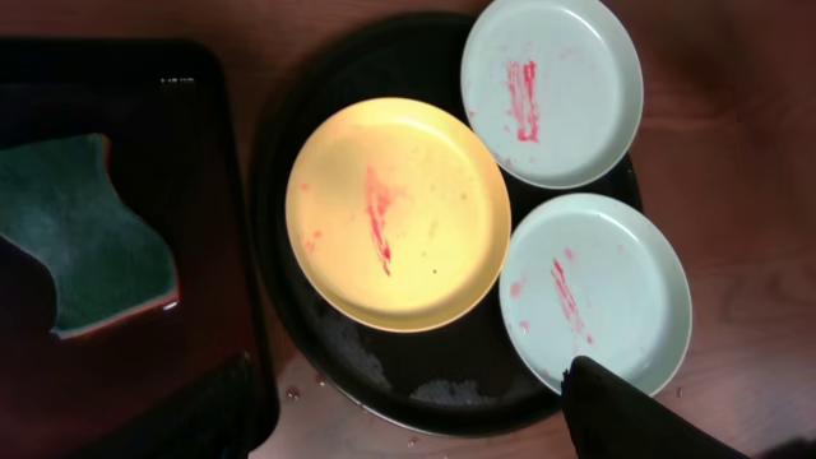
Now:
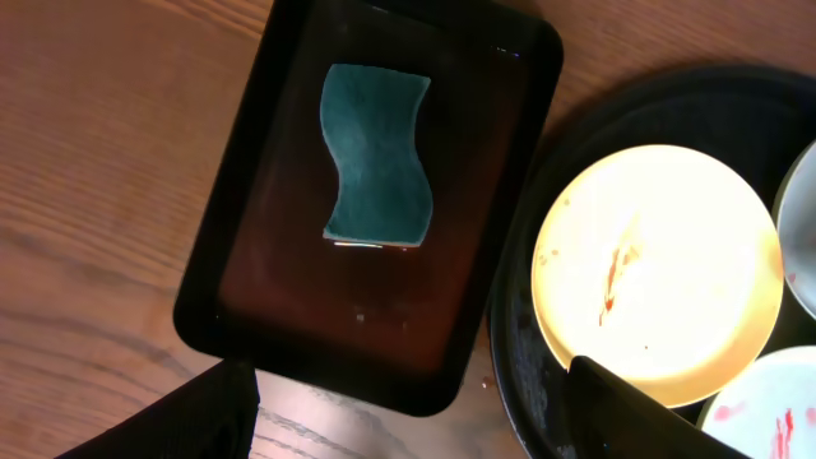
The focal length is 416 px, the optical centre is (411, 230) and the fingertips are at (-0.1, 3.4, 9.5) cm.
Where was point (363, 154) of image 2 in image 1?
[59, 236]
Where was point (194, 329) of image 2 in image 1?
out of view
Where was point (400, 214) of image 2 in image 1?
[136, 274]
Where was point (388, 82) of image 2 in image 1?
[49, 154]
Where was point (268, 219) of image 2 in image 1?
out of view
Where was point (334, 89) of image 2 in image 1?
out of view
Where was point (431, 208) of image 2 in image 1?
[169, 252]
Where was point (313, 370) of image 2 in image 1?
out of view
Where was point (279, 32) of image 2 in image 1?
out of view
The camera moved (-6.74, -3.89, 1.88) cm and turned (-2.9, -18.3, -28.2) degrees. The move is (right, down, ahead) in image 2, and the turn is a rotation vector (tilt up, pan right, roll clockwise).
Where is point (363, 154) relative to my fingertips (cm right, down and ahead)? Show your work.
Same point in image 1: (59, 236)
Lens distortion: small
With the camera's turn undone = (59, 236) rotated by (2.9, 18.3, 28.2) degrees = (273, 105)
Disparity in x = 273 - 363 = -90 px
Pixels from centre = 273 - 411 = -138 px
Depth = (focal length * move right - pixels from centre * move ahead) / disparity = (416 * (-6.74) - (-138) * 1.88) / (-90) = (-2803.84 - (-259.44)) / (-90) = -2544.4 / (-90) = 28.3 cm
Right of the camera = (x - centre x) * depth / focal length = (363 - 411) * 28.3 / 416 = -3.3 cm
Down from the camera = (y - centre y) * depth / focal length = (154 - 230) * 28.3 / 416 = -5.2 cm
Offset = (right, down, depth) - fingertips = (-3.3, -5.2, 28.3) - (-0.1, 3.4, 9.5) = (-3.2, -8.6, 18.8) cm
Between the fingers? no
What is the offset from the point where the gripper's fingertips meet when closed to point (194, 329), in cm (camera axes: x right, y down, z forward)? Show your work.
Same point in image 1: out of view, so can't triangulate
Depth ~ 27.2 cm
Right of the camera ~ -14.3 cm
Down from the camera ~ 6.6 cm
Offset = (right, down, depth) - fingertips = (-14.3, 6.6, 27.2) - (-0.1, 3.4, 9.5) = (-14.2, 3.2, 17.7) cm
Between the fingers? no
